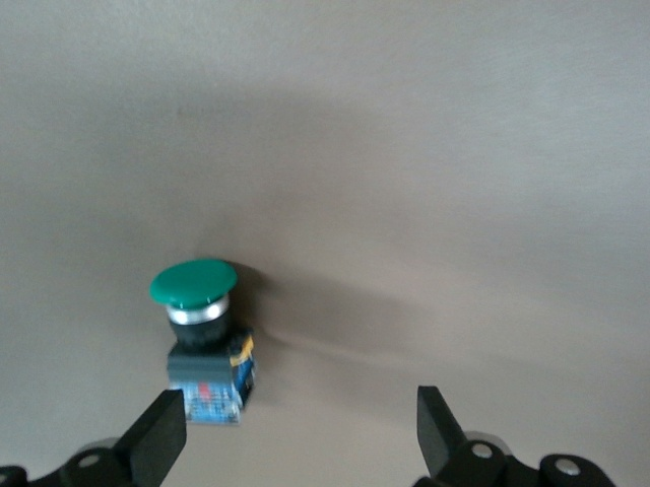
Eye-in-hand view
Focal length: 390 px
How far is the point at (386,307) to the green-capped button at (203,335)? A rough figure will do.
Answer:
The distance is about 9 cm.
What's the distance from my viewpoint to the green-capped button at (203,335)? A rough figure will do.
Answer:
About 18 cm.
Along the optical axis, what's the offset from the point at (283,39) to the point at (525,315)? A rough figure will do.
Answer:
The point at (525,315) is farther by 3 cm.
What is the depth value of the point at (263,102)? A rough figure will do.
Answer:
Somewhere near 17 cm.
